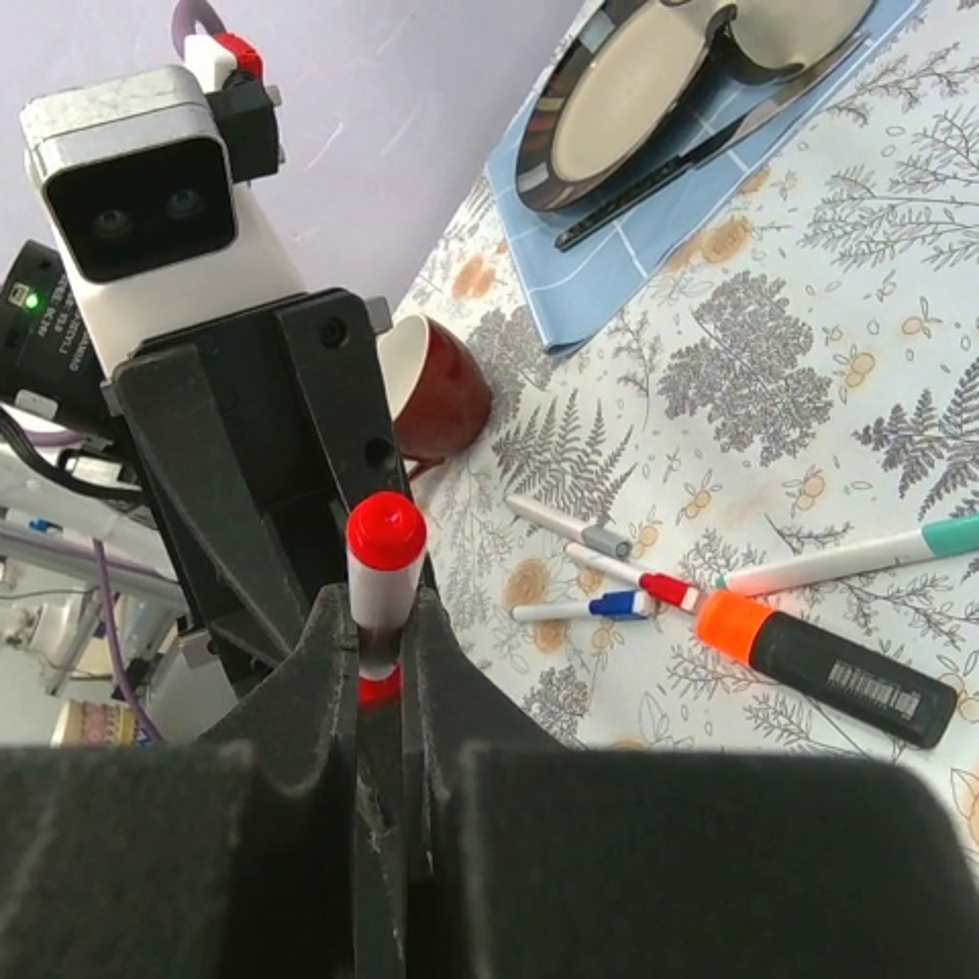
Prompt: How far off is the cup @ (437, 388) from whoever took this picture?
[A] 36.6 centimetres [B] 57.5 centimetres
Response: [B] 57.5 centimetres

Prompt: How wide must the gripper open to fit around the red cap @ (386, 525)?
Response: 1.0 centimetres

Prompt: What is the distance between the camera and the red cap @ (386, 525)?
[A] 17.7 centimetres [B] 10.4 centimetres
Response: [B] 10.4 centimetres

